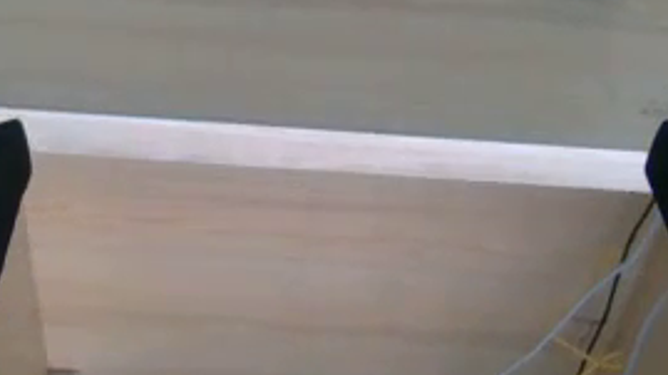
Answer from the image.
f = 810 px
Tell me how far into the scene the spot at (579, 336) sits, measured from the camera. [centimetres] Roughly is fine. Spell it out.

One hundred three centimetres.

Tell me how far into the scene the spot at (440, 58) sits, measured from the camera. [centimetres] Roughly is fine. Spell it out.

Thirty-six centimetres.

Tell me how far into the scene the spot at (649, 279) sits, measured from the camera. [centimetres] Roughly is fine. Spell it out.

Ninety-five centimetres.

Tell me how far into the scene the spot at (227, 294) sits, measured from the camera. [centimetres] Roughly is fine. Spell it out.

Ninety-nine centimetres.

